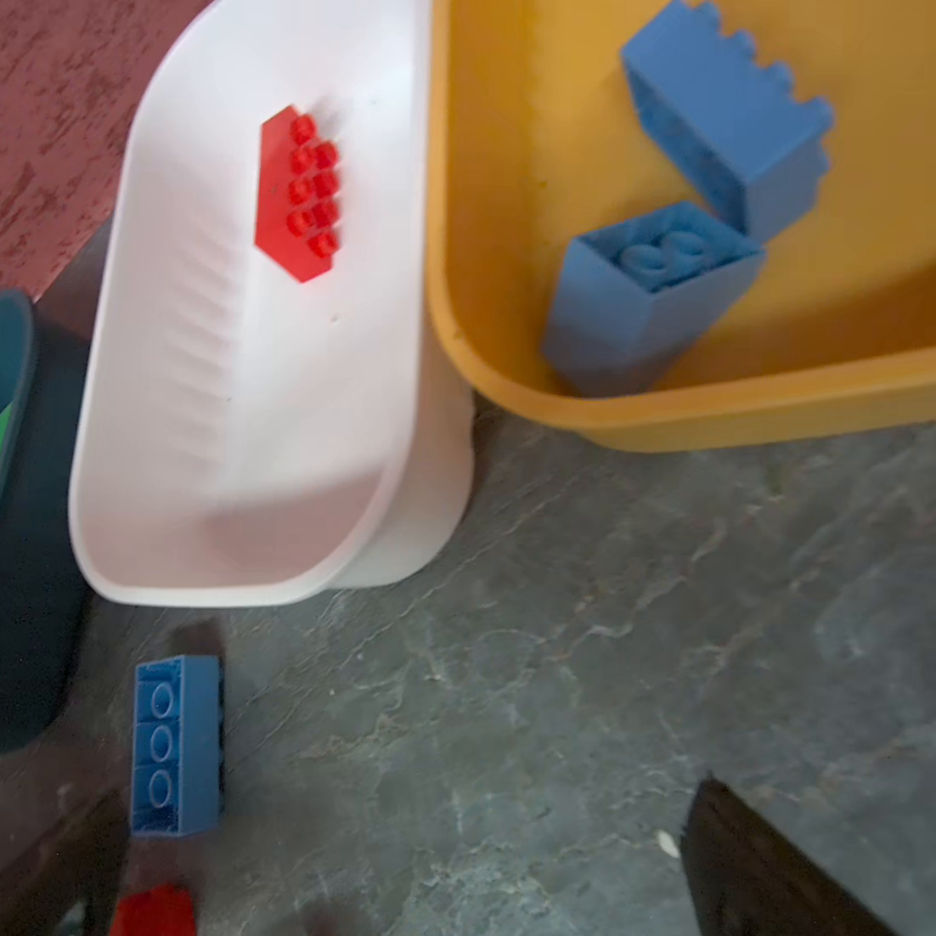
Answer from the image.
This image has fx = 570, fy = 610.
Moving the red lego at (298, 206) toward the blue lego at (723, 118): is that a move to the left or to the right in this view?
right
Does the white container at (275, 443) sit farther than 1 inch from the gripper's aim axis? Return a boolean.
true
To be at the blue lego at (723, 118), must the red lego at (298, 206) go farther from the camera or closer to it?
closer
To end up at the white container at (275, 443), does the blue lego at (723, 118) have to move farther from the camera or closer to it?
farther
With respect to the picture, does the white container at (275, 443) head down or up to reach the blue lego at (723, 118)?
up
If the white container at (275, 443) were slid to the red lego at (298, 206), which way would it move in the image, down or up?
up
